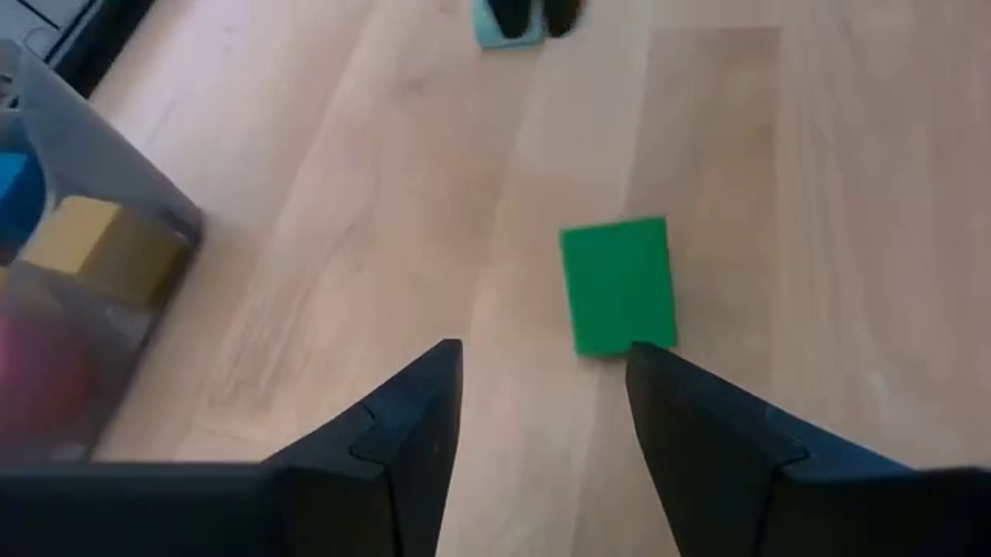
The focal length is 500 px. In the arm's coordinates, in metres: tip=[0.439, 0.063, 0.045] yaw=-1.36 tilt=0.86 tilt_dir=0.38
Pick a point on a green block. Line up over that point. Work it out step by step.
Green block: pixel (617, 269)
Going straight down, the gripper lands at: (564, 421)
Offset right in the image ≈ 0.019 m
Offset up in the image ≈ 0.038 m
Image right, in the arm's axes = (cos(yaw), sin(yaw)) = (cos(-1.36), sin(-1.36)) = (0.209, -0.978)
Image up, in the arm's axes = (-sin(yaw), cos(yaw)) = (0.978, 0.209)
Move = offset right × image right + offset up × image up = 0.019 × (0.209, -0.978) + 0.038 × (0.978, 0.209) = (0.041, -0.011) m
New position = tip + move = (0.439, 0.063) + (0.041, -0.011) = (0.480, 0.052) m
Length of the move = √(0.041² + (-0.011)²) = 0.042 m
Lined up to begin with (within 0.02 m)? 0.042 ≥ 0.02, so no
